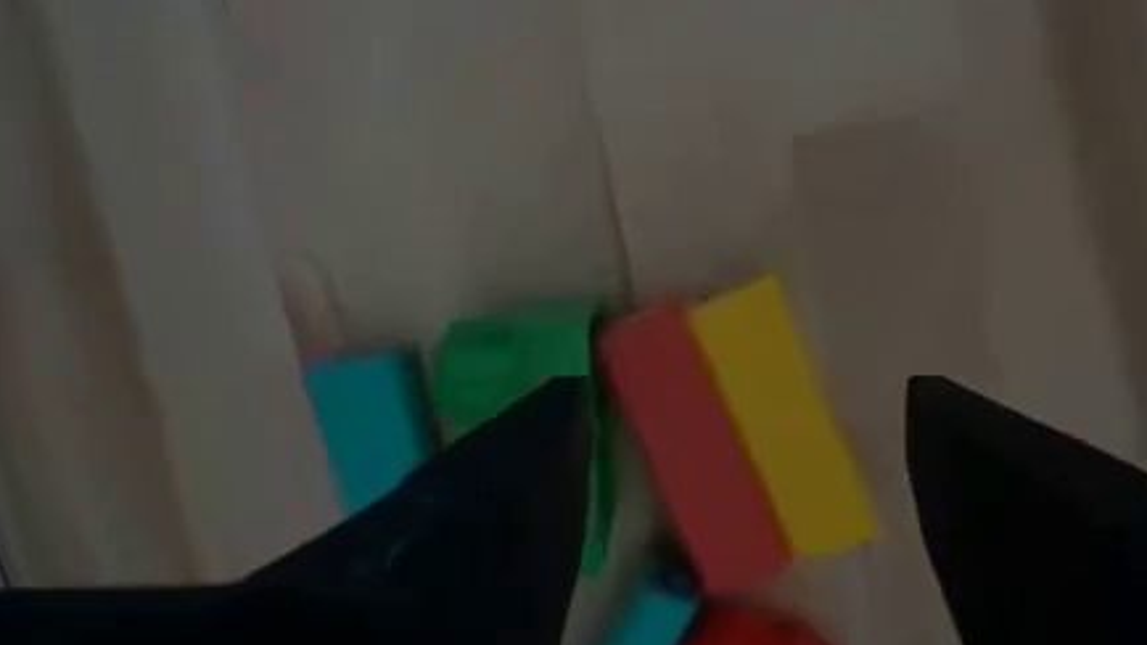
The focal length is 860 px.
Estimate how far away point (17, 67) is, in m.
0.220
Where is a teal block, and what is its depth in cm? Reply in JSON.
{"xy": [363, 389], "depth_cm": 21.7}
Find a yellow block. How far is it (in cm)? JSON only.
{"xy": [746, 326], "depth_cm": 21.5}
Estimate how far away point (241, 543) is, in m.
0.241
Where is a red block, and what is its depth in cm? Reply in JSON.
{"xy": [704, 471], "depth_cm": 22.2}
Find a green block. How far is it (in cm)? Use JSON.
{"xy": [527, 347], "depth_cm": 20.6}
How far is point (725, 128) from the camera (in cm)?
22.0
